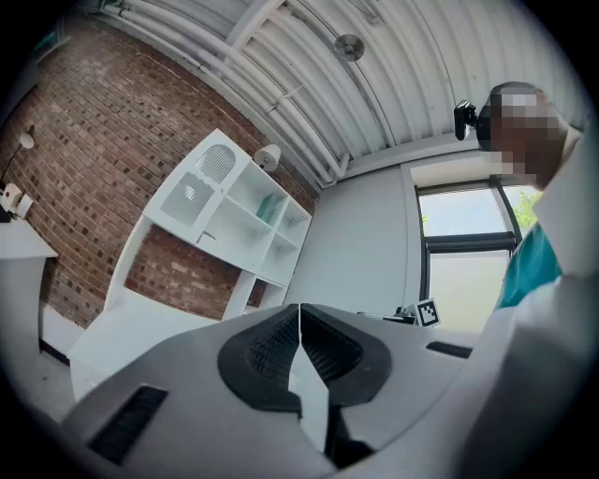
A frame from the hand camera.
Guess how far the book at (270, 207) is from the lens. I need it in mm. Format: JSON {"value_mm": 986}
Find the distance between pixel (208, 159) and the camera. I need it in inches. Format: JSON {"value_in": 25.8}
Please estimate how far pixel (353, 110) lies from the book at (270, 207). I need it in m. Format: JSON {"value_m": 1.315}
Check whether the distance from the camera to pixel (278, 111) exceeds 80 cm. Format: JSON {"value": true}
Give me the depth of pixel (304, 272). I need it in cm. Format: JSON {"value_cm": 140.6}
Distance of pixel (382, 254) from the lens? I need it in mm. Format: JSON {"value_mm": 990}
